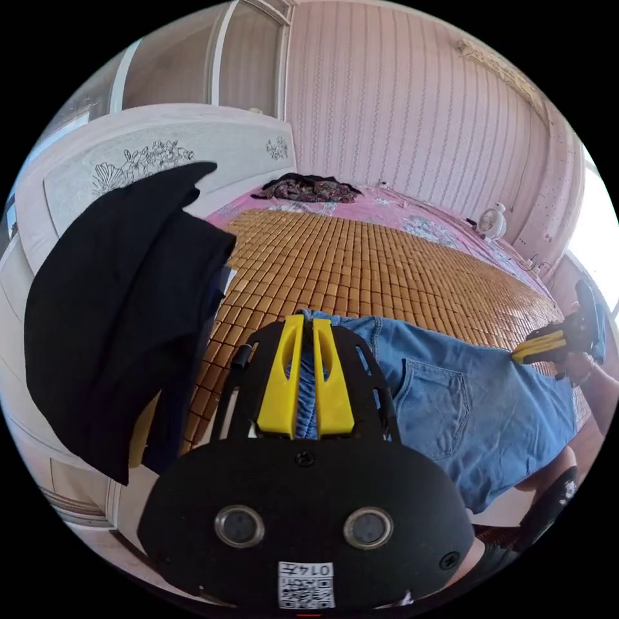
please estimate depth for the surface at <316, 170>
61 in.
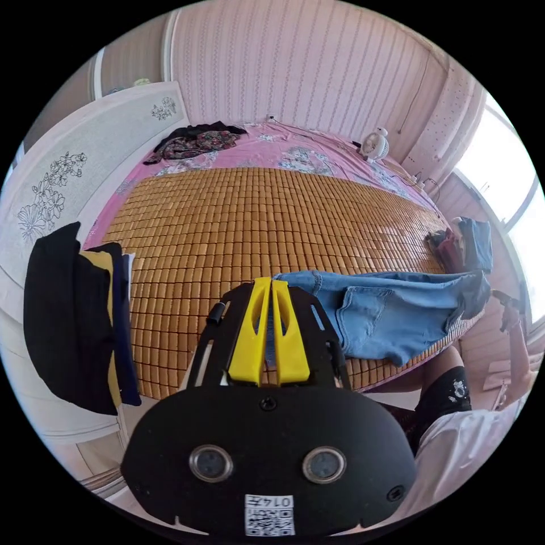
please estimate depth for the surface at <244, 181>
24 in.
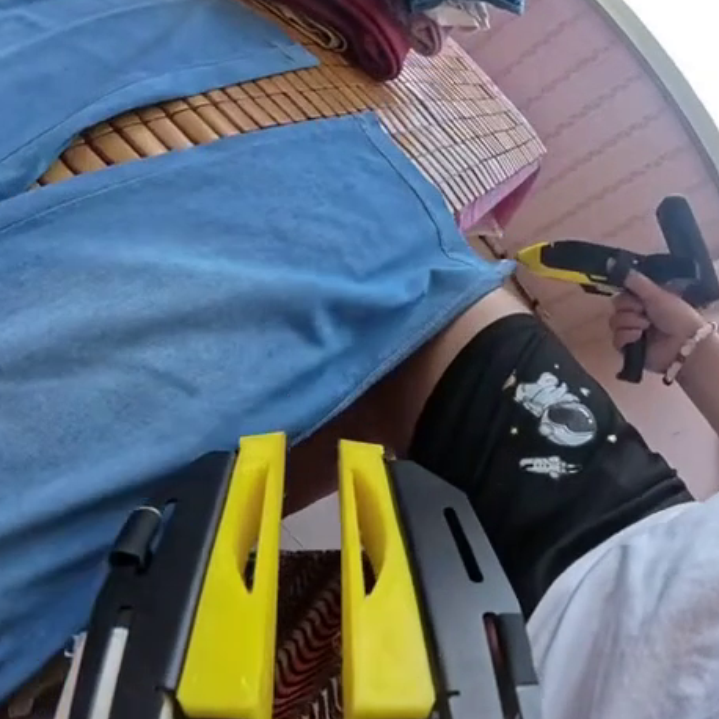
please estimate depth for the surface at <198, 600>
3 in.
